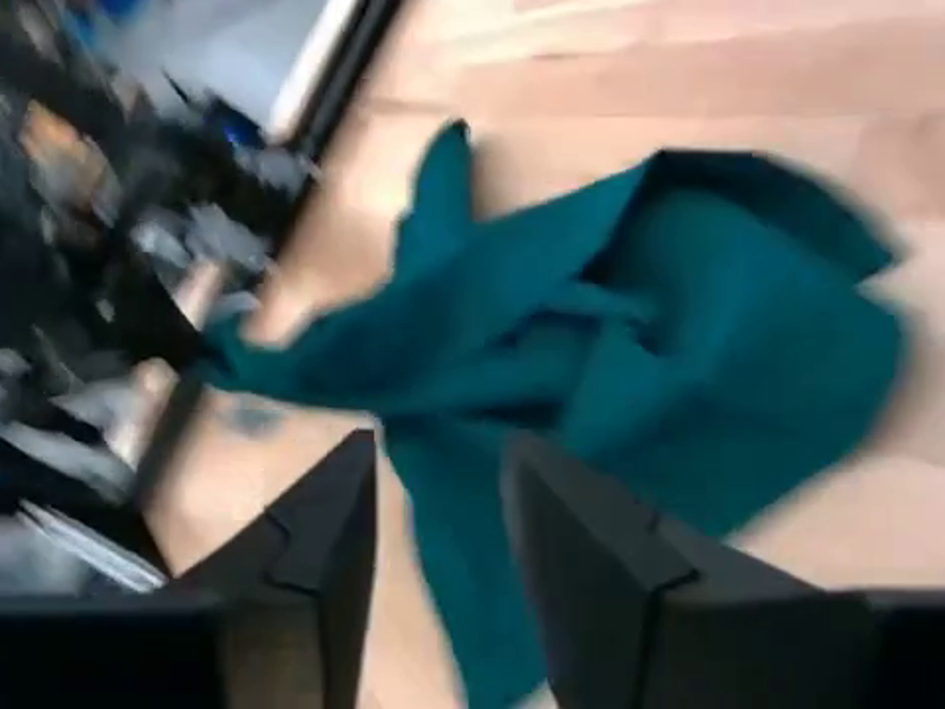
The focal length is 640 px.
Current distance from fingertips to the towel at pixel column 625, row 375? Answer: Something like 22.8 cm.
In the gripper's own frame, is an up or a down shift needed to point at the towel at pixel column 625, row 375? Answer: The gripper should go down.
